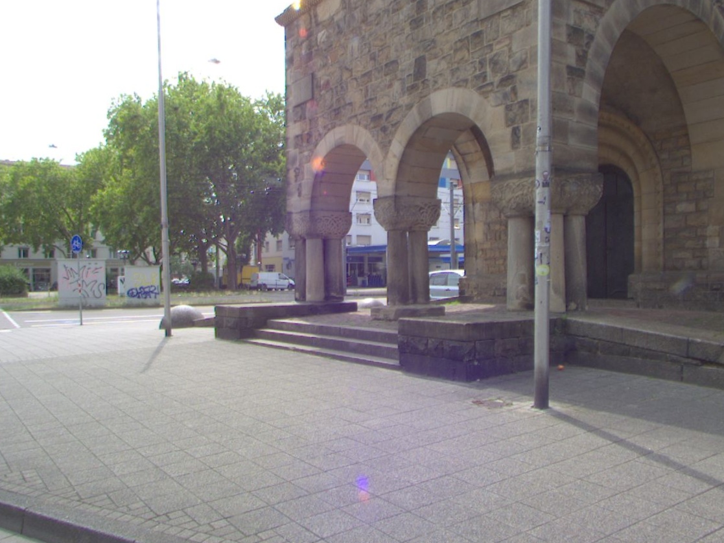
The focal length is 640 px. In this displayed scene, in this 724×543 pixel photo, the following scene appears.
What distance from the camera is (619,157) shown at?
1401cm

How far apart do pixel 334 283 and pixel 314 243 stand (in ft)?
3.15

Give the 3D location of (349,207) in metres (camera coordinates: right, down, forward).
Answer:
(-0.28, -1.34, 13.81)

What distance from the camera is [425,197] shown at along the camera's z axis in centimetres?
1139

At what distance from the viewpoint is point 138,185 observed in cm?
5809

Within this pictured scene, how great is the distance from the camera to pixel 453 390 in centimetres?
695

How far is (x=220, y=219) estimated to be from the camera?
62.3m

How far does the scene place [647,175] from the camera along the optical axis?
13.1 metres

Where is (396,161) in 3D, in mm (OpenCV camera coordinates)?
(575, -1819, 10982)

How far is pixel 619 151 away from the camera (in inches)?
553

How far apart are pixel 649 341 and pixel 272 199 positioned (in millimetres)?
52894

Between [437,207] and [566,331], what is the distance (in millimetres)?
3918

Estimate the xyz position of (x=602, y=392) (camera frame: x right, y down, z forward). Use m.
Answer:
(2.49, 1.22, 6.73)

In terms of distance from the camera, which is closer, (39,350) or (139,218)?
(39,350)

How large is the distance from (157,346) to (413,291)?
15.9 feet

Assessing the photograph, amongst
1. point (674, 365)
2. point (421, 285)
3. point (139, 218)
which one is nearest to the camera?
point (674, 365)

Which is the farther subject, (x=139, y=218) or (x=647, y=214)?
(x=139, y=218)

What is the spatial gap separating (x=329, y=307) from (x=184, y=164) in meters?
49.1

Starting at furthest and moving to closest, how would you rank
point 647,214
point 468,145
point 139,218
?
point 139,218, point 468,145, point 647,214

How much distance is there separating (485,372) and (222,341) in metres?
6.36

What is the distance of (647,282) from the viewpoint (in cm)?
1298

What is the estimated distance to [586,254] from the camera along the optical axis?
8.91 metres

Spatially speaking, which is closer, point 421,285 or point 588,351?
point 588,351
